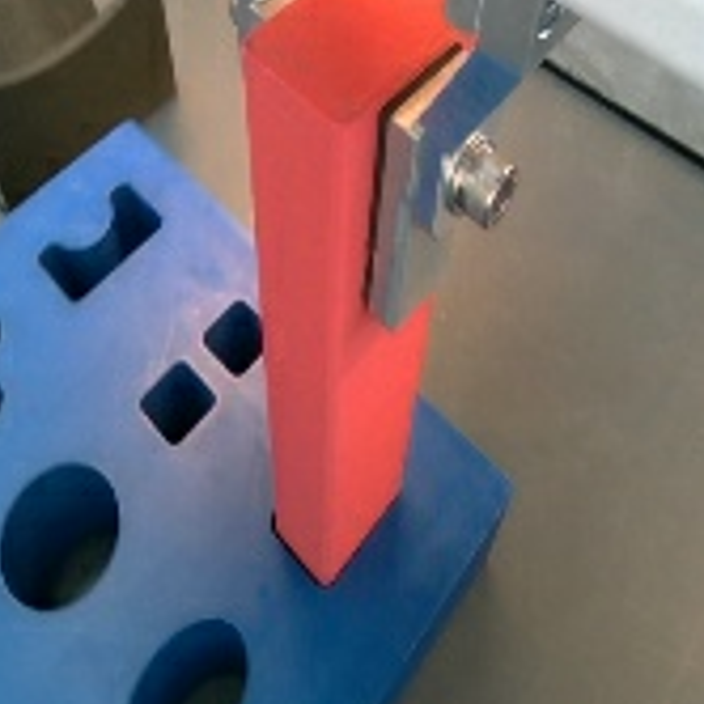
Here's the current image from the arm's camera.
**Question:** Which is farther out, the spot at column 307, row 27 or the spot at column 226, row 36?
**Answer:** The spot at column 226, row 36.

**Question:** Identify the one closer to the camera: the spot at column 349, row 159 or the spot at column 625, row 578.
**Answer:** The spot at column 349, row 159.

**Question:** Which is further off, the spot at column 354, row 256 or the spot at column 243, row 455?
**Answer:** The spot at column 243, row 455.

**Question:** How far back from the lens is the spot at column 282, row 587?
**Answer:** 22.8 cm.

